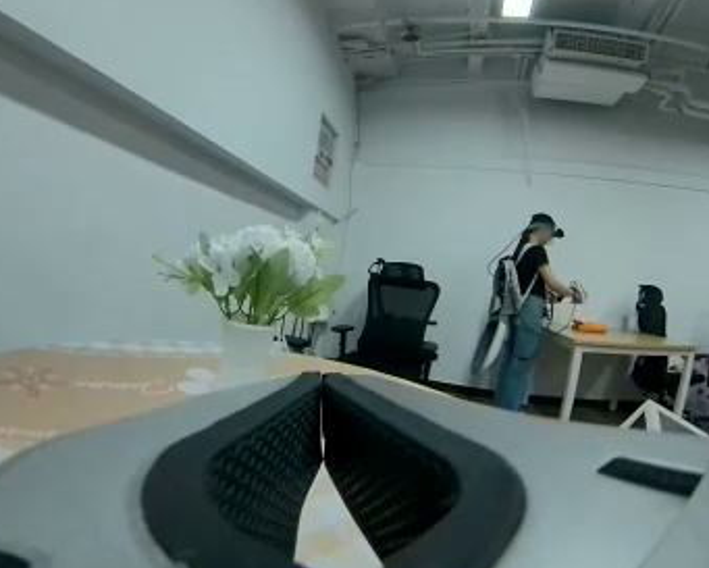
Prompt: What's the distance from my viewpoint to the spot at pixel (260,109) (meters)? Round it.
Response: 1.4

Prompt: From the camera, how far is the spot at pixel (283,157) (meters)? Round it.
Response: 1.8

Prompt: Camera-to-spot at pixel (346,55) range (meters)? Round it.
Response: 2.4

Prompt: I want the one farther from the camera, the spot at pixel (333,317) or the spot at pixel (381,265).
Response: spot at pixel (333,317)

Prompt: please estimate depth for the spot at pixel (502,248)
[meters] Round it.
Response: 2.7

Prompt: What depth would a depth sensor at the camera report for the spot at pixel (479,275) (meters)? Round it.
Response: 2.8

